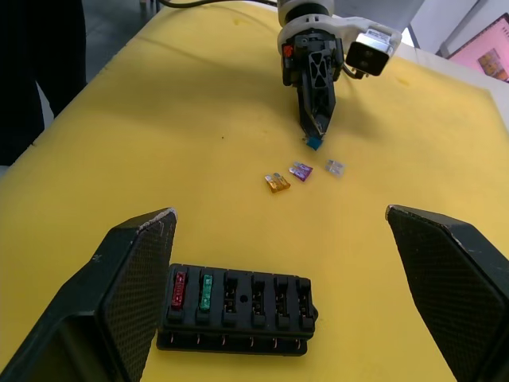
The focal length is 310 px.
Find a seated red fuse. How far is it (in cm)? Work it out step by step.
Pixel: (179, 288)
Opposite edges: (176, 309), (181, 272)
Apparent size = sqrt((181 - 176)**2 + (309 - 272)**2) = 37 px
True size ~ 2.1 cm
Distance from the camera = focal length * true size / apparent size = 310 * 2.1 / 37 = 17.6 cm
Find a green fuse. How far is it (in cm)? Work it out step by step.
Pixel: (207, 278)
Opposite edges: (204, 311), (207, 274)
Apparent size = sqrt((207 - 204)**2 + (311 - 274)**2) = 37 px
True size ~ 2.1 cm
Distance from the camera = focal length * true size / apparent size = 310 * 2.1 / 37 = 17.6 cm
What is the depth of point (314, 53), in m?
0.297
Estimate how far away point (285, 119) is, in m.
0.323
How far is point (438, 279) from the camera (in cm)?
7.6
